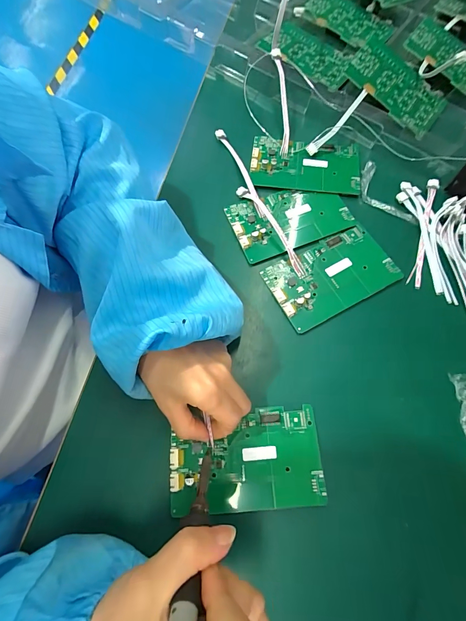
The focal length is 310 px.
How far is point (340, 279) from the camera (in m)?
0.33
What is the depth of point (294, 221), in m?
0.35
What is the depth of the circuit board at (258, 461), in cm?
27.2
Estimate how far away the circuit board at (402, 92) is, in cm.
39.4
